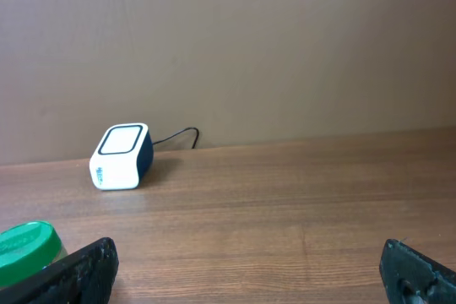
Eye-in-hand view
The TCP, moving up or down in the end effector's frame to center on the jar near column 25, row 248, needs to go 11.8 cm down.
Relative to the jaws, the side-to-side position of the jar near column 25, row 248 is 21.1 cm left.
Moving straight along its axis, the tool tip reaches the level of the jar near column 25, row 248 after 12.0 cm.
